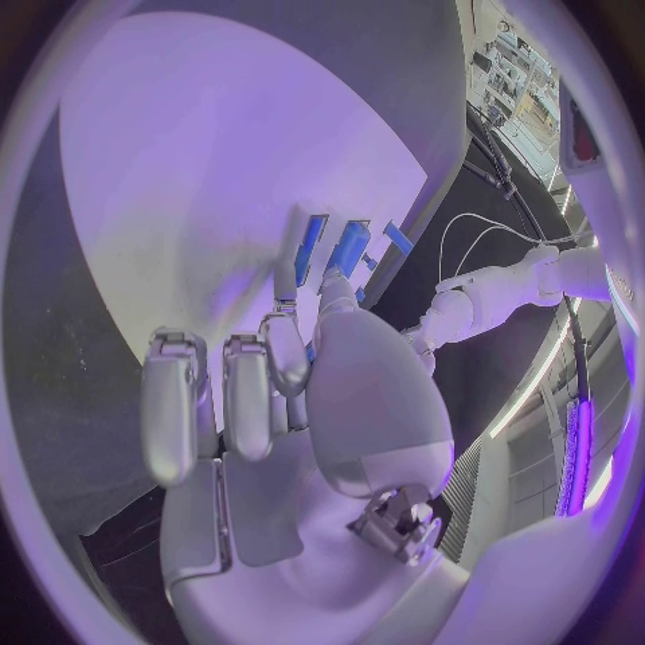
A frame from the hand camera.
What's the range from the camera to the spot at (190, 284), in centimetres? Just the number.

8.3

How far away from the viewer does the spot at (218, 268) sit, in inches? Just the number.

3.6

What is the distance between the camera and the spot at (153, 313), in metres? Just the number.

0.073

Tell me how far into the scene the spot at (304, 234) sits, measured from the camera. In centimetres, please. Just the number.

11.3

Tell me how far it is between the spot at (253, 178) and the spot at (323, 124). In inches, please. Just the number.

1.8

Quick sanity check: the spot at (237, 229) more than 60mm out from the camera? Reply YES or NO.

YES.

